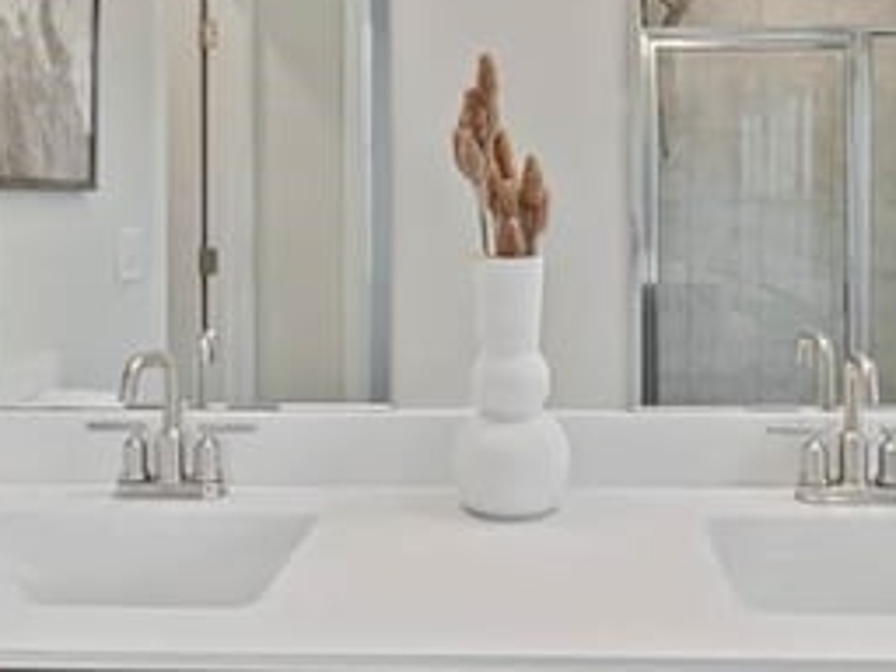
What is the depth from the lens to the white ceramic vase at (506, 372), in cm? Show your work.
Edge pixels: (515, 256), (515, 521)
Physical span across the line of sight ≈ 33.0 cm
Span in the image = 521 - 256 = 265 px
Focal length ≈ 1280 px
Depth = focal length * physical span / span in the image = 1280 * 33.0 / 265 = 159.4 cm
